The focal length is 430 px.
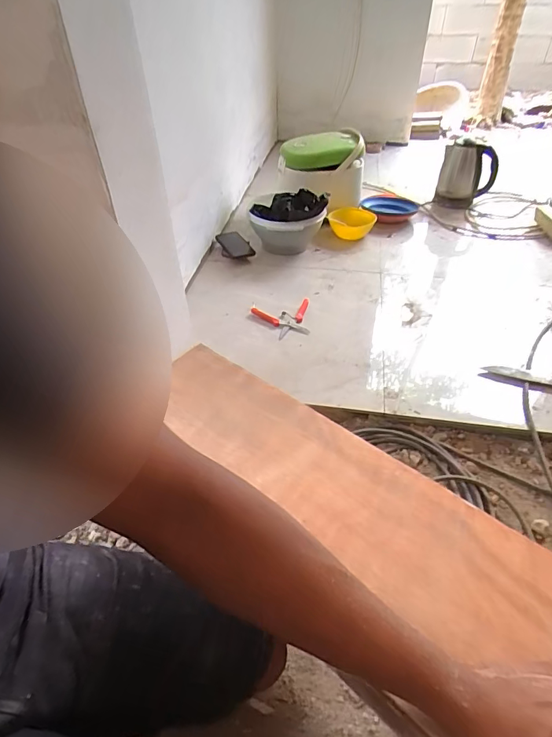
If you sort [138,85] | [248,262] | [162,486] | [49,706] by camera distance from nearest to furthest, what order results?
[162,486], [49,706], [138,85], [248,262]

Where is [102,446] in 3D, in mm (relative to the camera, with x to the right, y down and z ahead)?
(-119, 54, 298)

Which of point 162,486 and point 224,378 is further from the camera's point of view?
point 224,378

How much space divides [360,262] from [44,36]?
3.657ft

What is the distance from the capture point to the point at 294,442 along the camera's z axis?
53.0cm

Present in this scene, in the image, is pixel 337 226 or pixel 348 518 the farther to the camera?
pixel 337 226

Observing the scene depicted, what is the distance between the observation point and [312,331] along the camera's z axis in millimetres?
1123

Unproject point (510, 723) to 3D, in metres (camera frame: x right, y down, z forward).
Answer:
(0.151, 0.229, 0.278)

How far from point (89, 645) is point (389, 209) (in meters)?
1.603

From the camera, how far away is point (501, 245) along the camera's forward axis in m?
1.538

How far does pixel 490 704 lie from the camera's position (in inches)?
11.19

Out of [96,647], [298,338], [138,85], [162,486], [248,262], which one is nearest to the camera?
[162,486]

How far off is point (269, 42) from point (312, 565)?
2006 millimetres

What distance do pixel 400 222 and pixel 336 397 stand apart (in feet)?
3.349

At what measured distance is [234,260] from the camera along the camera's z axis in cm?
144.3

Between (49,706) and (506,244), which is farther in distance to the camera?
(506,244)

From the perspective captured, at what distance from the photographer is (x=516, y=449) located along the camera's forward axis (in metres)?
0.851

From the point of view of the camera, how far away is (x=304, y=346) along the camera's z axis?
105.9 cm

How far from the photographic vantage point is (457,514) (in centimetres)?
44.8

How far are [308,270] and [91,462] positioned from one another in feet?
3.856

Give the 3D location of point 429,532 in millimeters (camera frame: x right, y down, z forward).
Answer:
(154, 165, 435)

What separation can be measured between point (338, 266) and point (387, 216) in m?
0.416

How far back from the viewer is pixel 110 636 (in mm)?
435
